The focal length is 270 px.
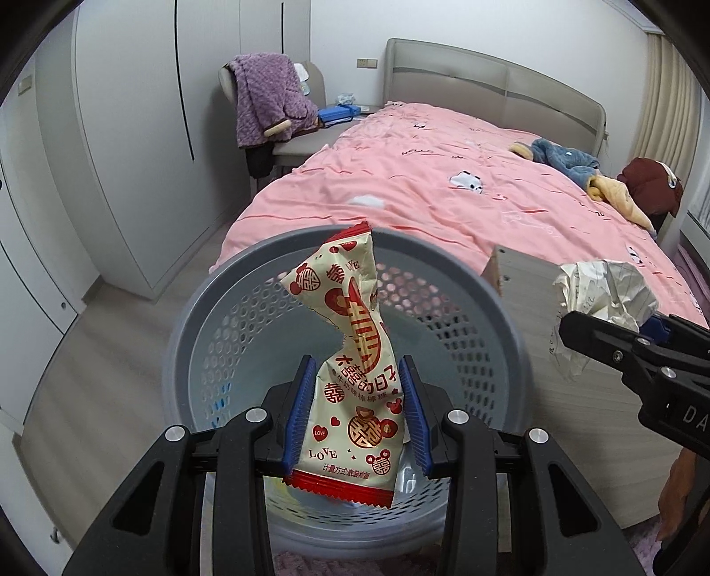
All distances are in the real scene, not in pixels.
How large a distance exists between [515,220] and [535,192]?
229 mm

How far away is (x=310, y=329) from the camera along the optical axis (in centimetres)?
31.9

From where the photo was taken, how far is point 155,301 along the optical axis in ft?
3.368

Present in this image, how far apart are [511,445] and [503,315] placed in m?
0.147

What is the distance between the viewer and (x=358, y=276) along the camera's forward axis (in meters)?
0.114

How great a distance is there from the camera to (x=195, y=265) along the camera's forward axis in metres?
1.192

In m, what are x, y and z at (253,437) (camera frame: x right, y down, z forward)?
(-0.029, 0.038, 0.067)

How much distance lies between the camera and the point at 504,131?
1.314m

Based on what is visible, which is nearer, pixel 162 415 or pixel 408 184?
pixel 408 184

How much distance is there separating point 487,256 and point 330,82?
7.680 feet

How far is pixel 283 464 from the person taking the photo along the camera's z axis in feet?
0.206

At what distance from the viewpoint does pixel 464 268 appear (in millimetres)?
225

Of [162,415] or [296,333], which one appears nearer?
[296,333]

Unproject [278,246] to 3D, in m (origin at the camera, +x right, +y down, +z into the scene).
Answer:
(-0.071, -0.051, 0.238)

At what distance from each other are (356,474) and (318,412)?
3.2cm

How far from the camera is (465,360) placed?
24.2 centimetres

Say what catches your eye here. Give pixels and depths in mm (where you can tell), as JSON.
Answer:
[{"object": "grey perforated trash basket", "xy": [213, 337], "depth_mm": 203}, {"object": "pink bed", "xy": [466, 195], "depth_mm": 540}, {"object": "paper ball", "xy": [604, 301]}]

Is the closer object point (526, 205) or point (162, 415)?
point (526, 205)
